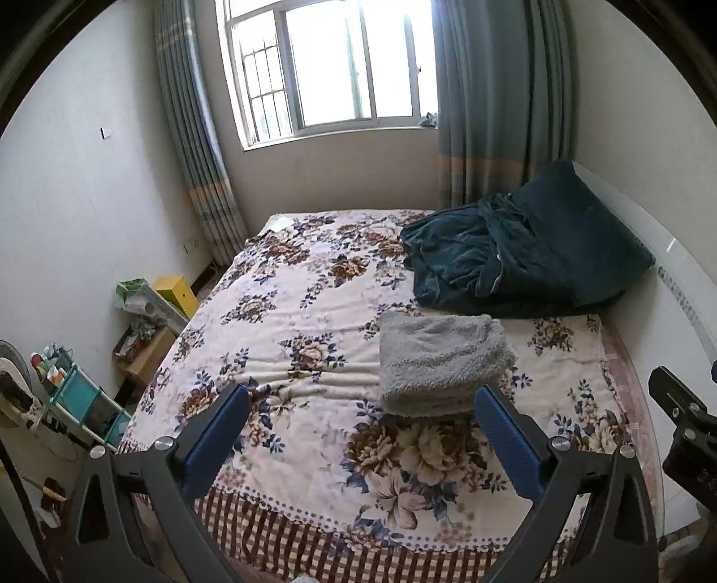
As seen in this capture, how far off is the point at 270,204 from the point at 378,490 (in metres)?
2.11

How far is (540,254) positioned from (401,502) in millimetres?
1033

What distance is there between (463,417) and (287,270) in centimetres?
104.2

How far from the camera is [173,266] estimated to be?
191.9cm

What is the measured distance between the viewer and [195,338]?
1.04m

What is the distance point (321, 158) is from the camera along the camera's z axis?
1.74 metres

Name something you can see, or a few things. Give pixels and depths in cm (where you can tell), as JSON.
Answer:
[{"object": "small teal rack", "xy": [75, 395]}, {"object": "bed", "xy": [313, 448], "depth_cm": 66.9}, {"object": "yellow box", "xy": [177, 294], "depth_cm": 162.7}, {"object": "folded grey fleece pants", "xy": [442, 358], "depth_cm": 60.7}, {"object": "bright window", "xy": [340, 67]}, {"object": "crumpled dark teal blanket", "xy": [501, 265], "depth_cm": 91.2}]

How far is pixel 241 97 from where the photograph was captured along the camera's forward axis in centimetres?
160.0

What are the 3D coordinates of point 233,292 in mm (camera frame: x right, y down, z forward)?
(-645, -50, 1249)

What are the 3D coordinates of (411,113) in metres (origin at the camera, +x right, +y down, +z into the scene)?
(0.340, -1.347, 1.598)

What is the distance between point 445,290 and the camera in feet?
3.38

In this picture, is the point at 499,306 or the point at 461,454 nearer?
the point at 461,454

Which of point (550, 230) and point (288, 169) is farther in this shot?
point (288, 169)

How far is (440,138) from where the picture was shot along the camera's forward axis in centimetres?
146.9

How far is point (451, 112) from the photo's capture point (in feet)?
4.37

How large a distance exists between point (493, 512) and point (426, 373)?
1.420ft

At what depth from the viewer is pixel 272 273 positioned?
52.04 inches

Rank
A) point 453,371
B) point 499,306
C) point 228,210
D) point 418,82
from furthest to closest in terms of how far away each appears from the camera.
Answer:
1. point 228,210
2. point 418,82
3. point 499,306
4. point 453,371
